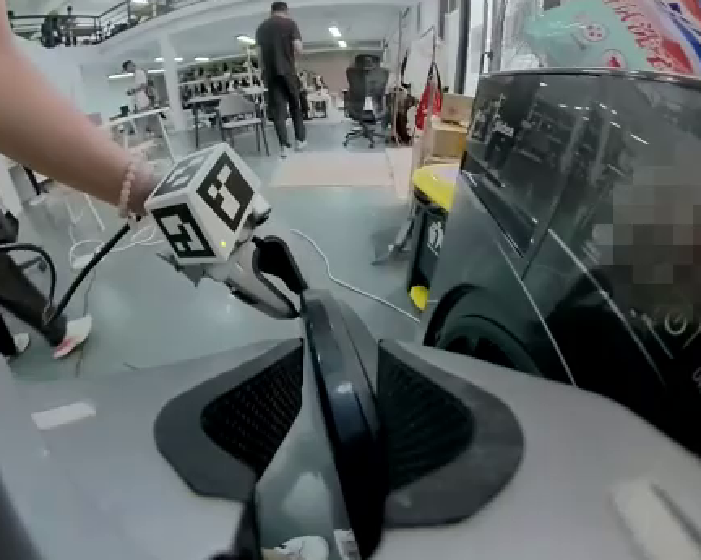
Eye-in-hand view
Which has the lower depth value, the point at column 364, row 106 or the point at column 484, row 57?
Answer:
the point at column 484, row 57
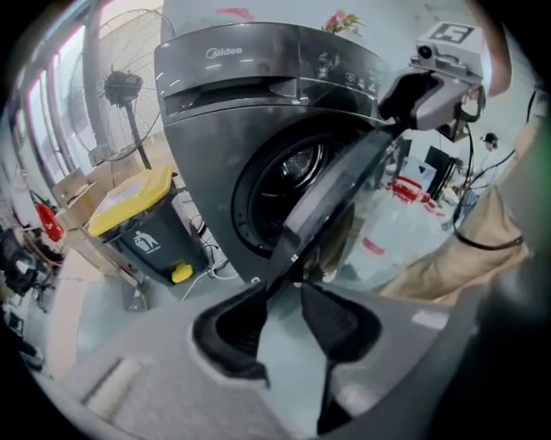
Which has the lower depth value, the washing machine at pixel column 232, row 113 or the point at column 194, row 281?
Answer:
the washing machine at pixel column 232, row 113
